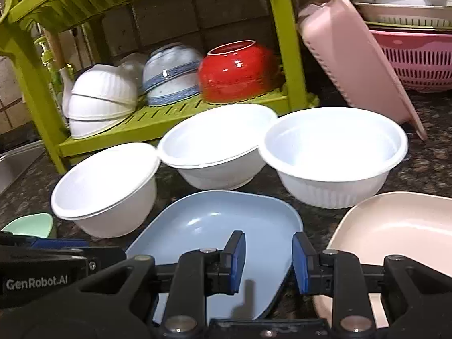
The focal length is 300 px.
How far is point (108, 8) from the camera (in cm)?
37.4
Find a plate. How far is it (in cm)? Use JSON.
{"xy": [203, 219], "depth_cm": 24.5}
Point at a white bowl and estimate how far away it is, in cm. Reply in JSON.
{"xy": [333, 157], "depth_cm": 29.7}
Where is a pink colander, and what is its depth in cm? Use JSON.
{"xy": [428, 63], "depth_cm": 35.4}
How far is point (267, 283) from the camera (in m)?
0.184
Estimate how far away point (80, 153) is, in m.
0.417
